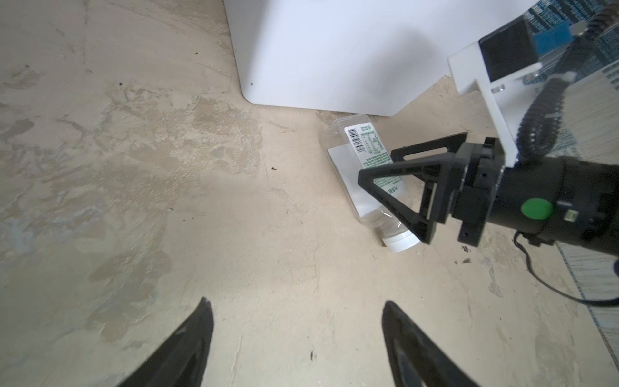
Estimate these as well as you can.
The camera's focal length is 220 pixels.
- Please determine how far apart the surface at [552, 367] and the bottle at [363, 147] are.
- 16.9 in.
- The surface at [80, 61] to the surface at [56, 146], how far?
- 3.3 in.
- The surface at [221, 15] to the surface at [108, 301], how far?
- 12.7 in.
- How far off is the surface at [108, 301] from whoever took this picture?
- 5.8 in.
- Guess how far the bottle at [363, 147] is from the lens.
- 10.0 in.
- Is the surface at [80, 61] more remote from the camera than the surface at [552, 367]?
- No.
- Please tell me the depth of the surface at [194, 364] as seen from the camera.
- 3.1 in.
